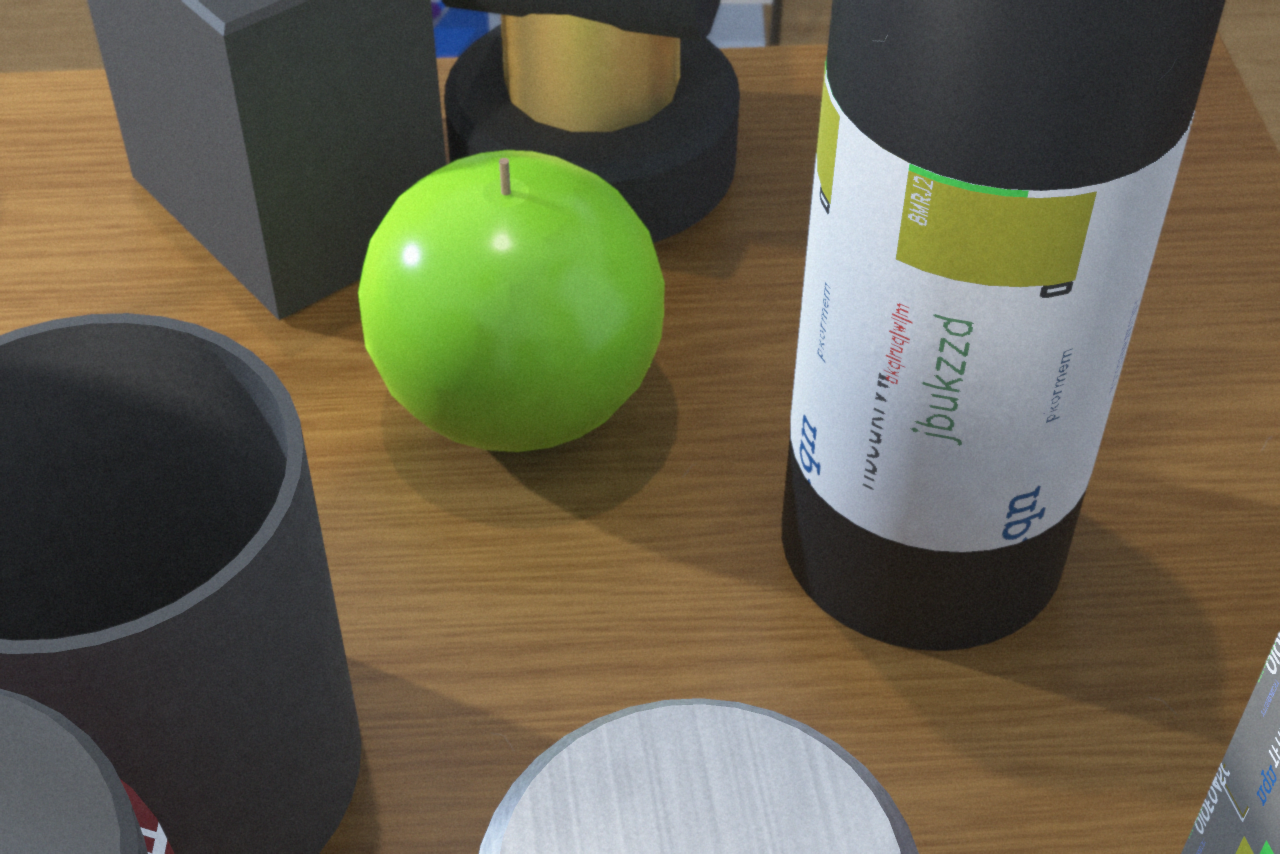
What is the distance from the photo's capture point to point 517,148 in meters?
0.537

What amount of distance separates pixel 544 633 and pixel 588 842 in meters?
0.167

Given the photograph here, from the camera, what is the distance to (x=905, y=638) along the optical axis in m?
0.451

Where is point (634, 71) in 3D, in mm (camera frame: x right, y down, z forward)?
(-2, -106, 531)

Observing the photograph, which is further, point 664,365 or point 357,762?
point 664,365

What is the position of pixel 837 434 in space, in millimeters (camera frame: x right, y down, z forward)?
(46, 2, 416)

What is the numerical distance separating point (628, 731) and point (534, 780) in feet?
0.061

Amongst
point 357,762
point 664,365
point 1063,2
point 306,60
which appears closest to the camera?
point 1063,2

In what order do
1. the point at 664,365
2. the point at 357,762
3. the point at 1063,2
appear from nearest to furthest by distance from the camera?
1. the point at 1063,2
2. the point at 357,762
3. the point at 664,365

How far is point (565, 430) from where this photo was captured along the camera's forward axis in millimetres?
471

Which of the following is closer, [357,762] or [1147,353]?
[357,762]

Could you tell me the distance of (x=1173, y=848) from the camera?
0.415 metres

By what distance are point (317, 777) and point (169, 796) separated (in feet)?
0.140

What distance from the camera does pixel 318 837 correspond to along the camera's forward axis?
40.9 cm

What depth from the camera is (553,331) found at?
448mm

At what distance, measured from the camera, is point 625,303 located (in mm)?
459

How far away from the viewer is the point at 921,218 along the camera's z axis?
0.357m

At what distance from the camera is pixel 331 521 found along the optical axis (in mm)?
482

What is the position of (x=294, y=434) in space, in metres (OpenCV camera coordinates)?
(-0.070, 0.002, 0.358)

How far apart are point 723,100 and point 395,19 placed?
0.367 ft

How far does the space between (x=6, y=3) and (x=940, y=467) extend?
6.766 feet

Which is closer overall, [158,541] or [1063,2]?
[1063,2]

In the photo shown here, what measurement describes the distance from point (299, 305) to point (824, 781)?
28.7 cm
